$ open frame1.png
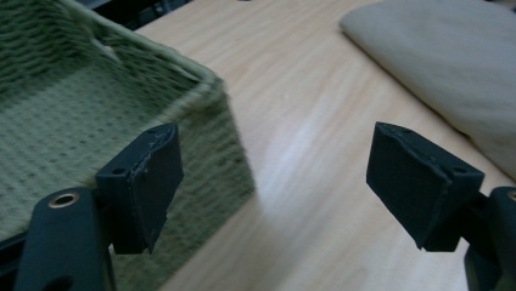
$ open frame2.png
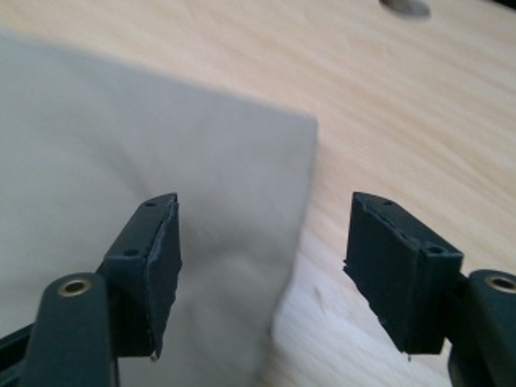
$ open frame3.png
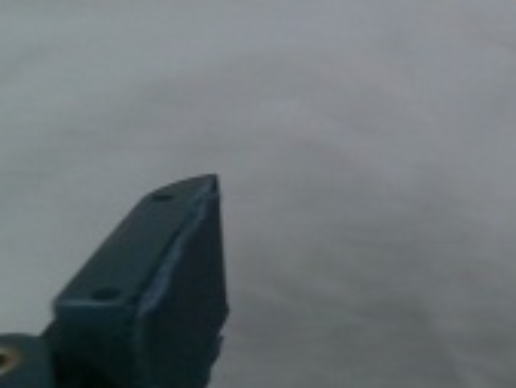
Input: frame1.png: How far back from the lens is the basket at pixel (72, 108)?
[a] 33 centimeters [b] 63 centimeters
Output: [a]
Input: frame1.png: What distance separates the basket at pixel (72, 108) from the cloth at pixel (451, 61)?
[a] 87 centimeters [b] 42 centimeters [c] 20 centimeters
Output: [b]
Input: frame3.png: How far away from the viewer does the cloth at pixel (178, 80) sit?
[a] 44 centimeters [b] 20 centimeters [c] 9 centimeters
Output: [b]
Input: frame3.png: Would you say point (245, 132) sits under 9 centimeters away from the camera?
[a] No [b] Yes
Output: [a]
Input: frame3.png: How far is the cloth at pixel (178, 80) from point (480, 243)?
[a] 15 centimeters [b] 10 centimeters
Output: [b]
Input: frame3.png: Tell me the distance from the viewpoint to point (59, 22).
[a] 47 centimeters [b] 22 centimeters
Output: [b]
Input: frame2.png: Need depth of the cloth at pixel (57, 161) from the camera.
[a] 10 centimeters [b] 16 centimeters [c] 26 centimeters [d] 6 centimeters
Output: [b]
